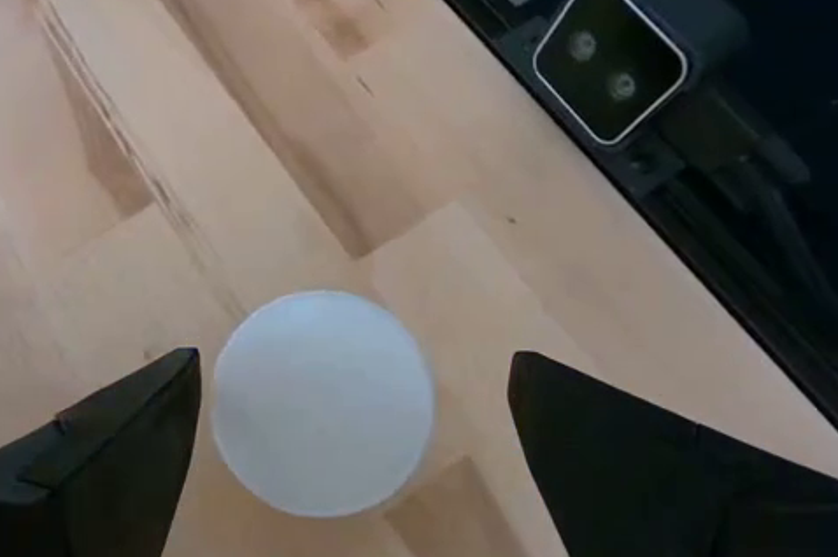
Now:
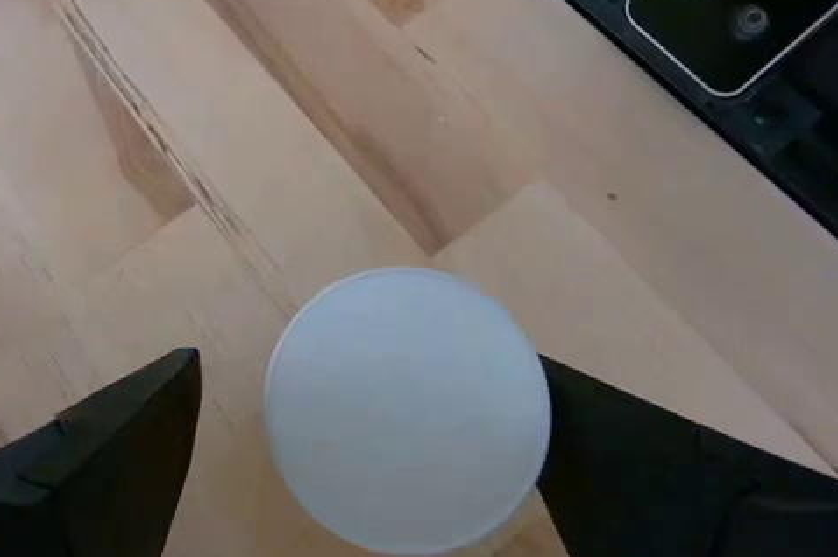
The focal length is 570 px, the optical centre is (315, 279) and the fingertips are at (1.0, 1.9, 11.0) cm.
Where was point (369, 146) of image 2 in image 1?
[310, 163]
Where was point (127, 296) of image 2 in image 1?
[88, 281]
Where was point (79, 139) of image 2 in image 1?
[52, 136]
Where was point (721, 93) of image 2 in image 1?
[603, 141]
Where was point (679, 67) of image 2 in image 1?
[573, 116]
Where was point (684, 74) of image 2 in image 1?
[577, 122]
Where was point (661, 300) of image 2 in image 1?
[545, 310]
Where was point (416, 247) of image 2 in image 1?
[343, 252]
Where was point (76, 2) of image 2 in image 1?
[57, 12]
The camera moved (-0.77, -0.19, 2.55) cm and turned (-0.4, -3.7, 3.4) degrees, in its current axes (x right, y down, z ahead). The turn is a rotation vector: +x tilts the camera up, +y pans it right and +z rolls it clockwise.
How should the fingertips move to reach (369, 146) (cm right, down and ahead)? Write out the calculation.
Match in image 1: (310, 163)
Lens distortion: small
With the camera's turn undone = (310, 163) rotated by (0.4, 3.7, -3.4) degrees = (340, 158)
Shift in x = 340 - 369 = -29 px
Pixels from centre = 340 - 315 = 25 px
Depth = (focal length × move right - pixels from centre × move ahead) / shift = (570 × (-0.77) - 25 × 2.55) / (-29) = (-438.9 - 63.75) / (-29) = -502.65 / (-29) = 17.3 cm
Right of the camera = (x - centre x) × depth / focal length = (369 - 315) × 17.3 / 570 = 1.6 cm
Down from the camera = (y - centre y) × depth / focal length = (146 - 279) × 17.3 / 570 = -4.0 cm
From the fingertips = (right, down, depth) - fingertips = (1.6, -4.0, 17.3) - (1.0, 1.9, 11.0) = (0.6, -5.9, 6.3) cm
Would the fingertips close on that exact spot? no
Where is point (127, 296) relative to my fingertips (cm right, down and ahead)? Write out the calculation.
Match in image 1: (88, 281)
Lens distortion: small
With the camera's turn undone = (88, 281) rotated by (0.4, 3.7, -3.4) degrees = (130, 289)
Shift in y = 289 - 296 = -7 px, too small to triangulate
Depth by eye ≈ 16.4 cm
Right of the camera = (x - centre x) × depth / focal length = (127 - 315) × 16.4 / 570 = -5.4 cm
Down from the camera = (y - centre y) × depth / focal length = (296 - 279) × 16.4 / 570 = 0.5 cm
From the fingertips = (right, down, depth) - fingertips = (-5.4, 0.5, 16.4) - (1.0, 1.9, 11.0) = (-6.4, -1.4, 5.4) cm
Would the fingertips close on that exact spot? no
